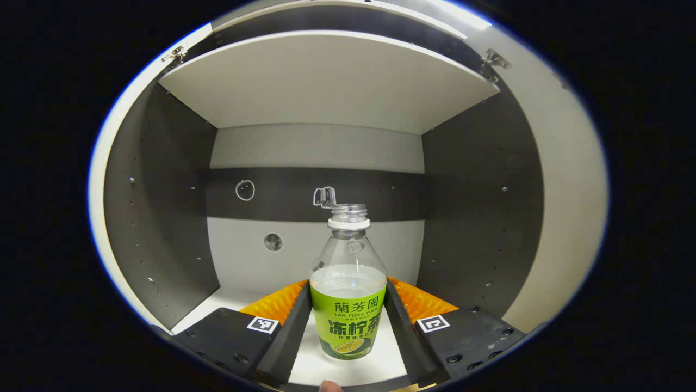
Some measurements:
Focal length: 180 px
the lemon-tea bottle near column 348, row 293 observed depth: 106 millimeters
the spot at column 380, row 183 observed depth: 367 millimeters
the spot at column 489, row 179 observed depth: 196 millimeters
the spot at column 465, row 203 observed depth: 252 millimeters
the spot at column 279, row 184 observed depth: 329 millimeters
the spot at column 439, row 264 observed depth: 306 millimeters
